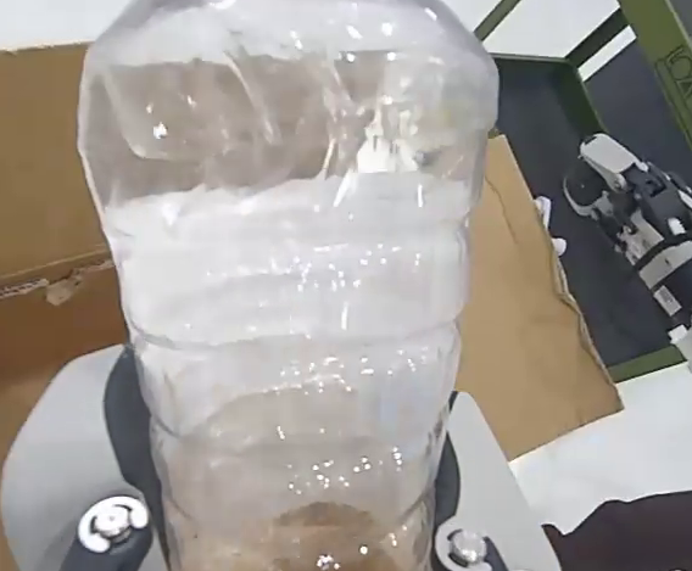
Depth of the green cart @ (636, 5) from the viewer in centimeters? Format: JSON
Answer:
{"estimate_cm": 91.5}
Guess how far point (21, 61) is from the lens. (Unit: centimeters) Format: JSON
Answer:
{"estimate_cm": 24.2}
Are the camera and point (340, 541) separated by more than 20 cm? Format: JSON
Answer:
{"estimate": false}
